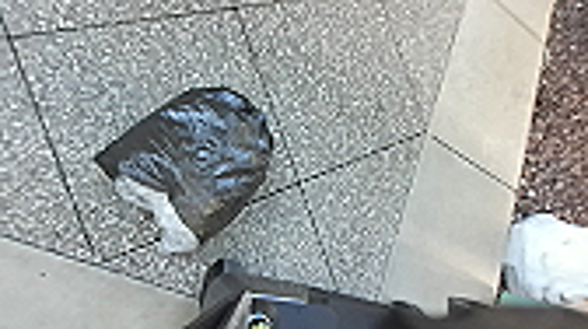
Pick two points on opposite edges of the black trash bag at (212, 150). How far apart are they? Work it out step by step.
Actual span ≈ 34.0 cm
Edges: (141, 205), (261, 113)
Span in the image = √((261 - 141)² + (205 - 113)²) = 151 px
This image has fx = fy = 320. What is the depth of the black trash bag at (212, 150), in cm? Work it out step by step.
Depth = focal length × actual span / span in the image = 320 × 34.0 / 151 = 72.1 cm
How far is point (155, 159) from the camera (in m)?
0.661
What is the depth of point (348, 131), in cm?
109.0
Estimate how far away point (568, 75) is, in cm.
185.4
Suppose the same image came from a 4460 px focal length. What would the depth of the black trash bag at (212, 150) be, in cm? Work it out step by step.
Depth = focal length × actual span / span in the image = 4460 × 34.0 / 151 = 1004.2 cm
